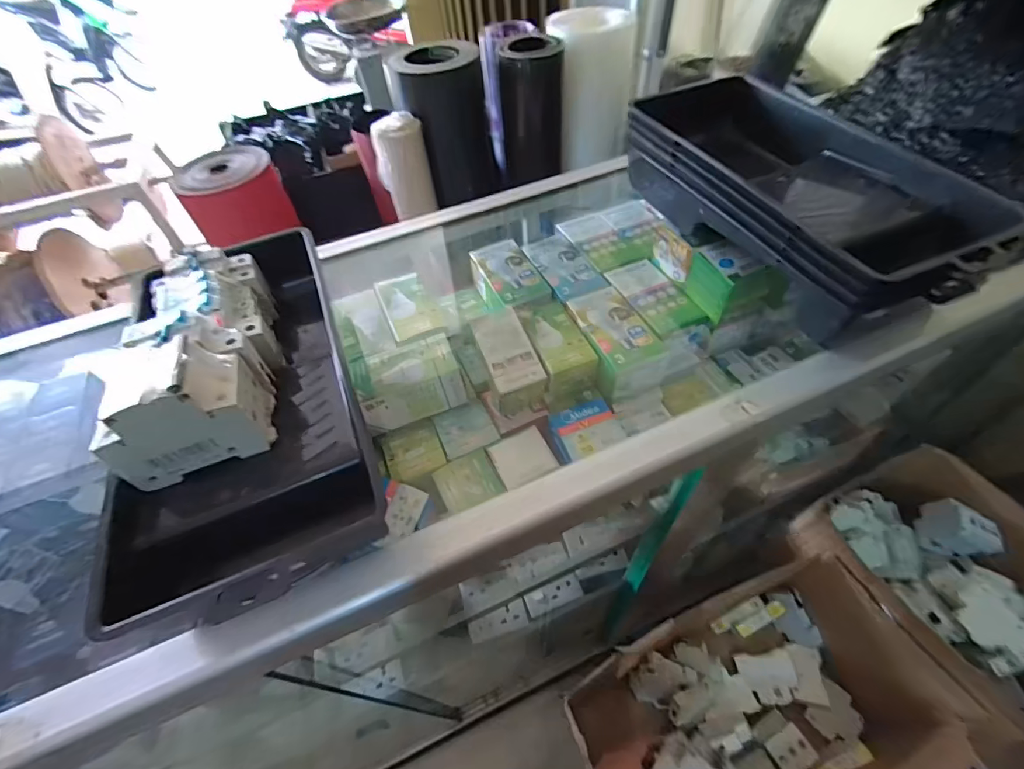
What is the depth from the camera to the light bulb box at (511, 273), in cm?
58.2
